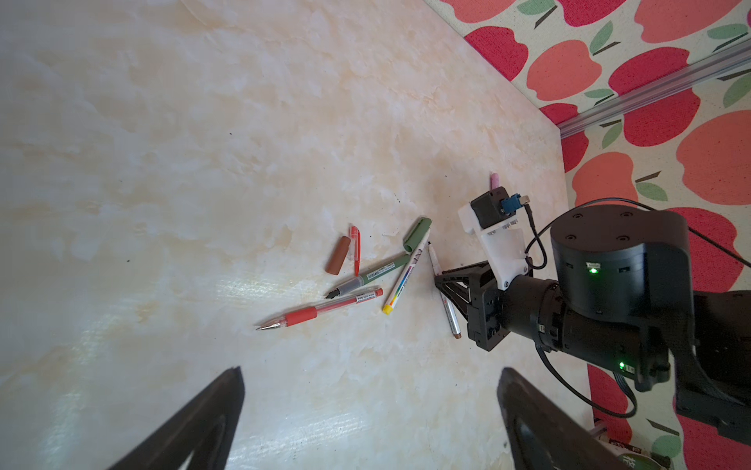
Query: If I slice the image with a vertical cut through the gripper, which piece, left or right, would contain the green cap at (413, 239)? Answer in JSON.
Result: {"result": "right"}
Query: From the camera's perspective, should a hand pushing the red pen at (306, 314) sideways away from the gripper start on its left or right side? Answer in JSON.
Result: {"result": "right"}
